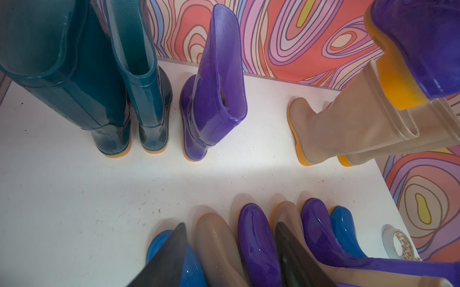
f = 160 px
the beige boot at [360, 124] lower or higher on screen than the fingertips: Higher
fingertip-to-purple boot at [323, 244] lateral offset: Right by 214 millimetres
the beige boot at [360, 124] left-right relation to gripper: Right
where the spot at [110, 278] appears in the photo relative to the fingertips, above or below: Below
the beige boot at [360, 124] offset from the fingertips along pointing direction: 263 millimetres
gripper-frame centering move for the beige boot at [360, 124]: Right by 280 millimetres / down by 38 millimetres
